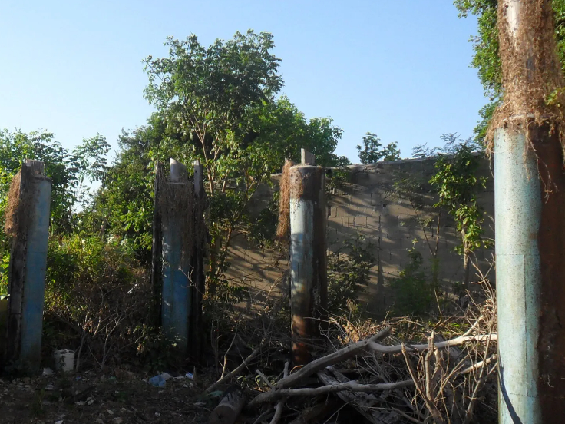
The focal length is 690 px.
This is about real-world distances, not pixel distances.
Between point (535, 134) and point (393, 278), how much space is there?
7.88 meters

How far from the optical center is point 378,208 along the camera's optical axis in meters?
12.7

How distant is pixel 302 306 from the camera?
9.00 metres

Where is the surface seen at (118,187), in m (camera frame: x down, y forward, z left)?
(-0.49, 13.37, 3.22)

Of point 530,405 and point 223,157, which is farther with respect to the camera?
point 223,157

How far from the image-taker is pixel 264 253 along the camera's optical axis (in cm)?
1338

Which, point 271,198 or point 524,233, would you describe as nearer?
point 524,233

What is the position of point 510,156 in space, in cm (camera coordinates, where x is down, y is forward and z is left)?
(-39, 492, -153)

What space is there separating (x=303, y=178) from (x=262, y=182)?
4.08 meters

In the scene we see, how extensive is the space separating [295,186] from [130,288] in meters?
3.25

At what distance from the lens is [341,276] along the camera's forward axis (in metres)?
12.3

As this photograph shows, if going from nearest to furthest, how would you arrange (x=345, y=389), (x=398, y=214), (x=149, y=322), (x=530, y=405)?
(x=530, y=405)
(x=345, y=389)
(x=149, y=322)
(x=398, y=214)

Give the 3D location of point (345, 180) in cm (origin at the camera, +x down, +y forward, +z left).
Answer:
(-58, 1294, -113)

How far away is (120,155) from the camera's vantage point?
17.9 m

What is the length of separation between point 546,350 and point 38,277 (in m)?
6.85

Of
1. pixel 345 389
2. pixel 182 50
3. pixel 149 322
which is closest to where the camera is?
pixel 345 389

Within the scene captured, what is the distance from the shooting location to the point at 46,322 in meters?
10.3

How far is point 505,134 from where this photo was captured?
498cm

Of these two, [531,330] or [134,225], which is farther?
[134,225]

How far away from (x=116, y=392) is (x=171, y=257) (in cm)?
244

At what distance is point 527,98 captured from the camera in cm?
493

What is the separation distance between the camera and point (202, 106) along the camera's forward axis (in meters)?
18.8

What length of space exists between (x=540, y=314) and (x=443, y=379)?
1101 millimetres
